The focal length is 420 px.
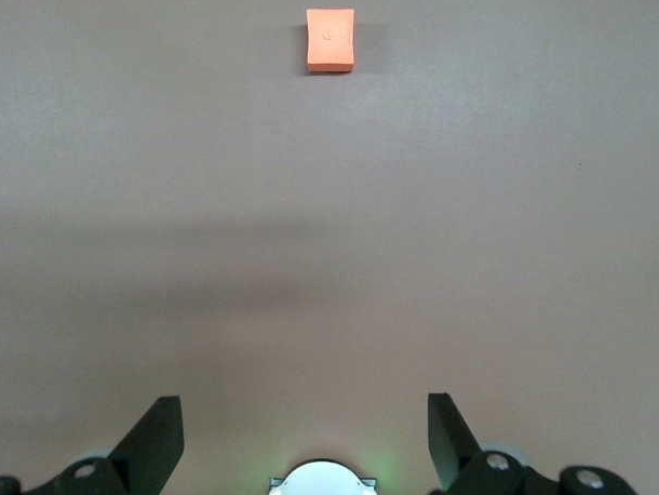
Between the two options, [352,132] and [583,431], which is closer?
[352,132]

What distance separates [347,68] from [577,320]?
1.674 ft

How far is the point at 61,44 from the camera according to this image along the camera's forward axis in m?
0.574

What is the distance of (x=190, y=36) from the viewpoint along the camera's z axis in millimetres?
568

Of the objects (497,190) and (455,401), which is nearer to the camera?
(497,190)

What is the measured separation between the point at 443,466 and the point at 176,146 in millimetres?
577

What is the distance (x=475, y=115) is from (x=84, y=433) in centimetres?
80.7

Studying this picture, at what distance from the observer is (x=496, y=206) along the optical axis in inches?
23.82

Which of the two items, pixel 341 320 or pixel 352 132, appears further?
pixel 341 320

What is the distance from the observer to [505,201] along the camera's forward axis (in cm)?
60.3

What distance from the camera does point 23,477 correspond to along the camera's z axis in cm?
72.7

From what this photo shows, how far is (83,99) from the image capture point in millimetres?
590

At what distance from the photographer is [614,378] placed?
0.657 metres

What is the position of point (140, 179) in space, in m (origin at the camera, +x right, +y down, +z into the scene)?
(-0.276, -0.099, 0.612)

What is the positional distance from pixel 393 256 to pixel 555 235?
241 mm

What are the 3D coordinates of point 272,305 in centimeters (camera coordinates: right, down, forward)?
(-8.7, 8.9, 64.8)

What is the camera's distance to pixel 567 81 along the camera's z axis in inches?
22.22

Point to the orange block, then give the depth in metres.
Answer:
[332,39], 0.535 metres
